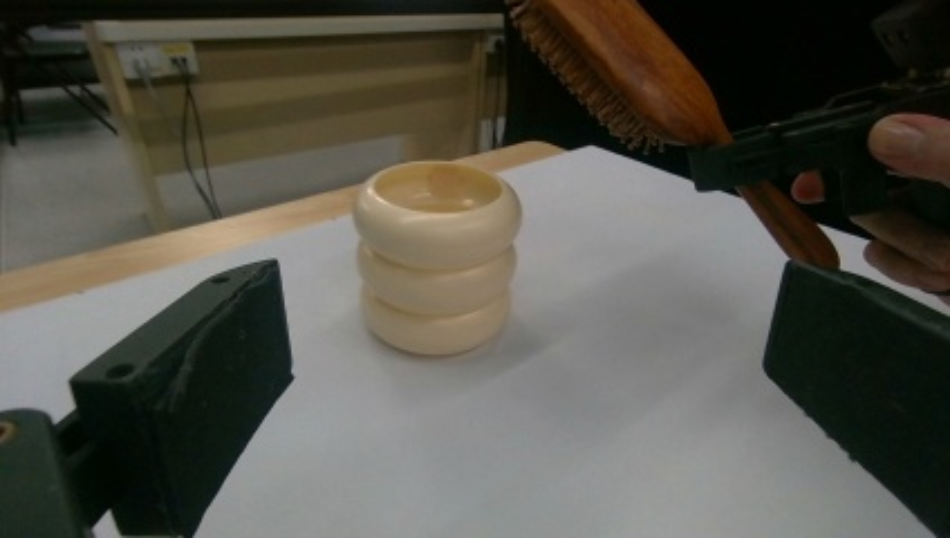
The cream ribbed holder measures 9.9 cm across.
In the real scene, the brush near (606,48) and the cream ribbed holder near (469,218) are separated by 10.9 cm, point to point.
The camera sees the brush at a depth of 23.7 cm.
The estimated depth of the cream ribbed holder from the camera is 26.7 cm.
